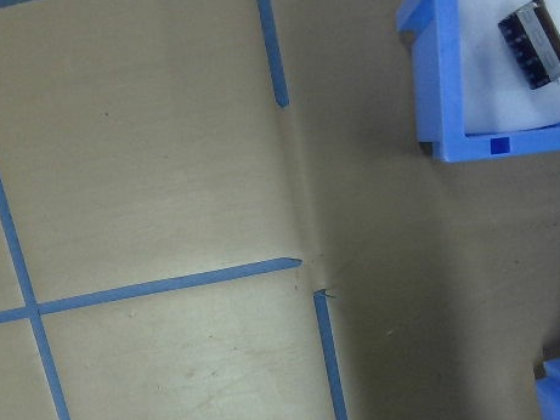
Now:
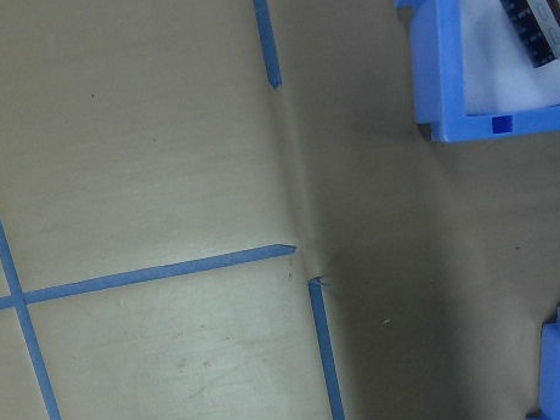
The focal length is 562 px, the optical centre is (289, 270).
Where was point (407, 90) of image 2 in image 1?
[409, 110]
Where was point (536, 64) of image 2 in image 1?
[533, 86]
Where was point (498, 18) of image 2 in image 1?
[496, 43]
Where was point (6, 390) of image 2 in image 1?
[19, 398]
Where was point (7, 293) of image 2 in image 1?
[22, 304]
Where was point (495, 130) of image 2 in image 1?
[493, 151]
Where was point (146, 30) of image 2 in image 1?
[159, 53]
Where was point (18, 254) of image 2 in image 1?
[33, 266]
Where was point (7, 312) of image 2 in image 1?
[22, 323]
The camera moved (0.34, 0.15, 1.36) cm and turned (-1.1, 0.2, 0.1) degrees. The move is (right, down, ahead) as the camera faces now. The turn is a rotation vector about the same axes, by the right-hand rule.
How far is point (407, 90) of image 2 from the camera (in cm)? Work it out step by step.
Same point in image 1: (409, 110)
Lens distortion: small
With the camera's turn undone = (409, 110) rotated by (1.1, -0.2, -0.1) degrees = (407, 98)
Disparity in y = 98 - 90 = 8 px, too small to triangulate
Estimated depth ≈ 38.9 cm
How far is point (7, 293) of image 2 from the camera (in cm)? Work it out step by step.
Same point in image 1: (22, 304)
Lens distortion: small
With the camera's turn undone = (22, 304) rotated by (1.1, -0.2, -0.1) degrees = (20, 294)
Disparity in x = 20 - 7 = 13 px
Pixels from centre = 20 - 289 = -269 px
Depth = (focal length * move right - pixels from centre * move ahead) / disparity = (562 * 0.34 - (-269) * 1.36) / 13 = (191.08 - (-365.84)) / 13 = 556.92 / 13 = 42.8 cm
